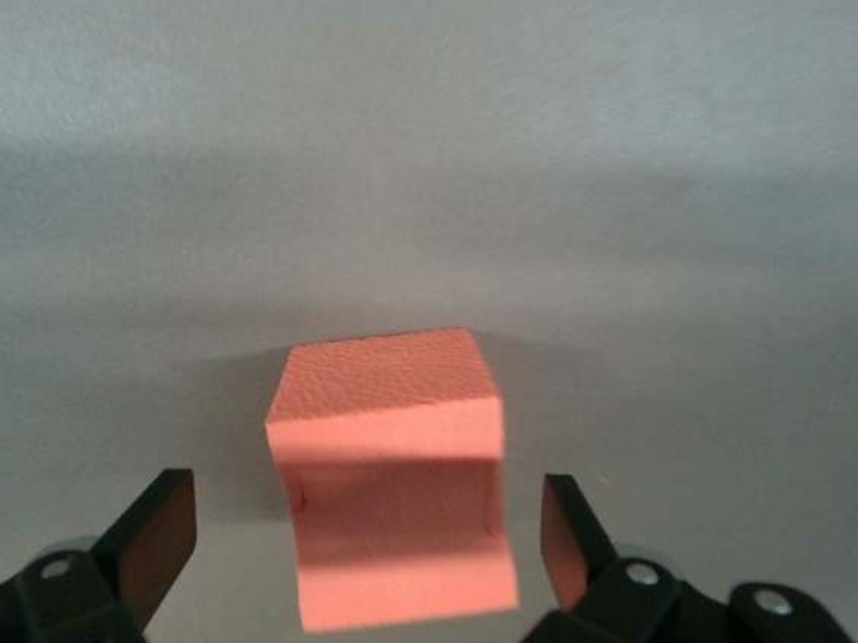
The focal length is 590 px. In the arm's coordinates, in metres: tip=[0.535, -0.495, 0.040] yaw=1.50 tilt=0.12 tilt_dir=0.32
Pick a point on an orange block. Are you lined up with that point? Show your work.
Orange block: at (390, 497)
Going straight down, the gripper lands at: (369, 507)
Gap right in the picture ≈ 0.006 m
Gap up in the picture ≈ 0.012 m
Picture right, in the arm's axes = (cos(yaw), sin(yaw)) = (cos(1.50), sin(1.50)) = (0.071, 0.997)
Picture up, in the arm's axes = (-sin(yaw), cos(yaw)) = (-0.997, 0.071)
Move = gap right × picture right + gap up × picture up = 0.006 × (0.071, 0.997) + 0.012 × (-0.997, 0.071) = (-0.012, 0.007) m
Goal = tip + move = (0.535, -0.495) + (-0.012, 0.007) = (0.523, -0.488) m
Length of the move = √((-0.012)² + 0.007²) = 0.014 m
Lined up (within 0.02 m)? 0.014 < 0.02, so yes
